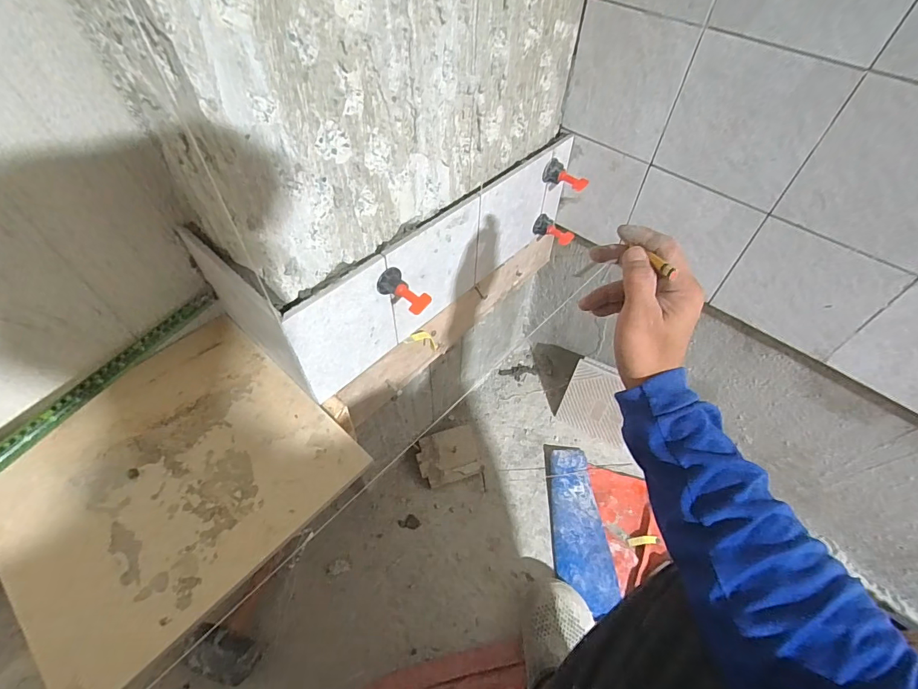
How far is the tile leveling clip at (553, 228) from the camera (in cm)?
67.4
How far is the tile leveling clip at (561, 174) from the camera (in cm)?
60.4
